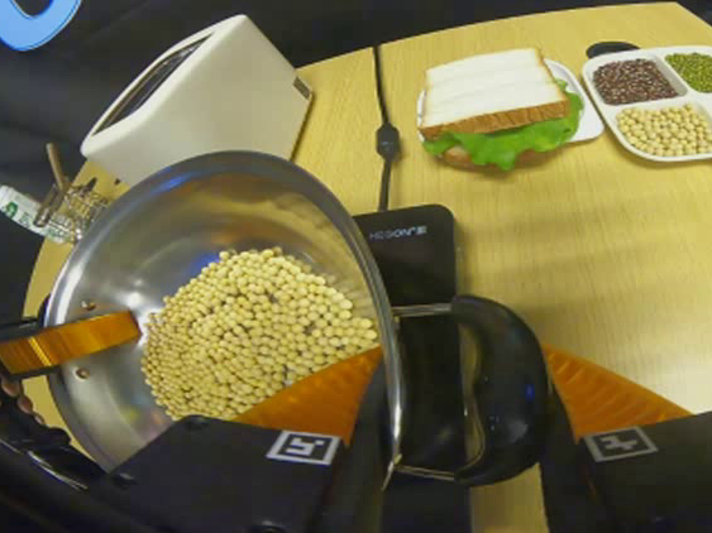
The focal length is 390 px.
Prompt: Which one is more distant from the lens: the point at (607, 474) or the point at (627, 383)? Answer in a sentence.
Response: Out of the point at (607, 474) and the point at (627, 383), the one further from the camera is the point at (627, 383).

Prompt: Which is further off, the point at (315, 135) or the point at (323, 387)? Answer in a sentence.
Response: Of the two, the point at (315, 135) and the point at (323, 387), the farther is the point at (315, 135).

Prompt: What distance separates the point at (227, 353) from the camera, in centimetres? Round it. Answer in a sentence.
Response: The estimated depth of the point at (227, 353) from the camera is 21 cm.

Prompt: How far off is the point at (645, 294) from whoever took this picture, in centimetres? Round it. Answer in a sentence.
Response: The camera sees the point at (645, 294) at a depth of 15 cm.

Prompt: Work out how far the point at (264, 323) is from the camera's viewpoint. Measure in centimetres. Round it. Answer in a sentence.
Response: The distance between the camera and the point at (264, 323) comes out to 21 cm.

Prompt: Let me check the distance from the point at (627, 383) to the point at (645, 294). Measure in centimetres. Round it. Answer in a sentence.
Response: The vector from the point at (627, 383) to the point at (645, 294) has a length of 9 cm.

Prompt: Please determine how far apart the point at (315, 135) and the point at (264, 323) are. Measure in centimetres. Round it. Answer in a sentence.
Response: The 3D distance between the point at (315, 135) and the point at (264, 323) comes to 22 cm.

